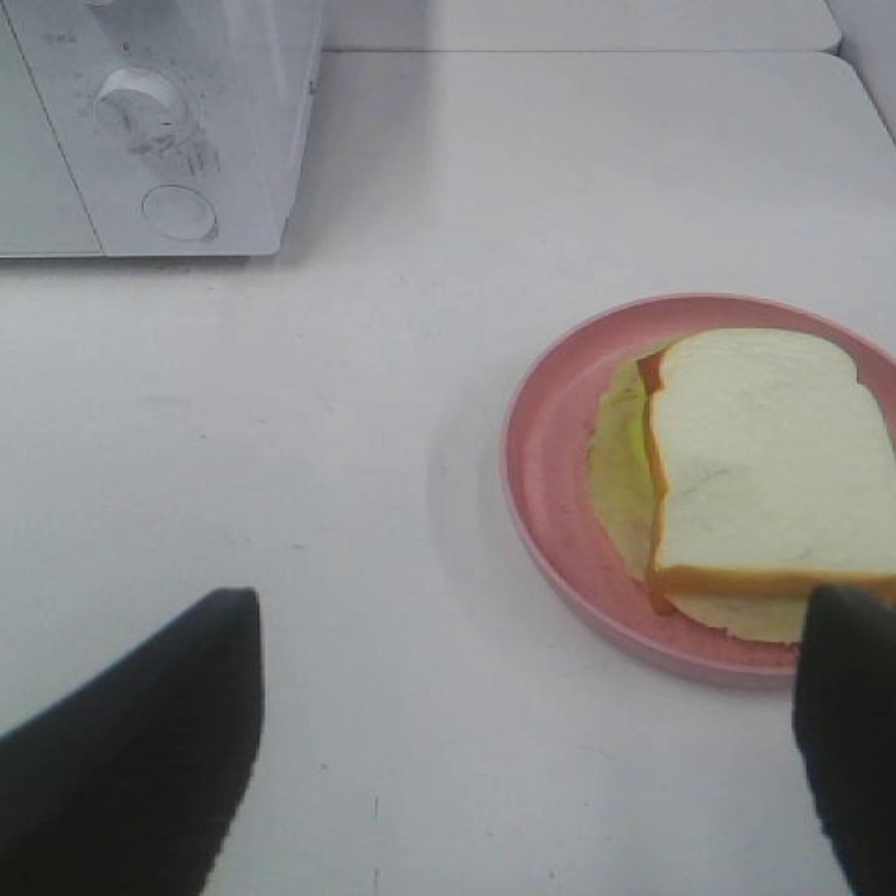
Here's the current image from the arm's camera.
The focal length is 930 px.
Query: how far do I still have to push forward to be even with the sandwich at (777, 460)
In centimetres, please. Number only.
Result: 25.1
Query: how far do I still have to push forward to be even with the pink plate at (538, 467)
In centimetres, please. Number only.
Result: 29.3
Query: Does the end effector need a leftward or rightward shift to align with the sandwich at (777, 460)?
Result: right
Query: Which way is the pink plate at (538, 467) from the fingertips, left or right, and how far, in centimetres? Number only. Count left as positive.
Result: -0.8
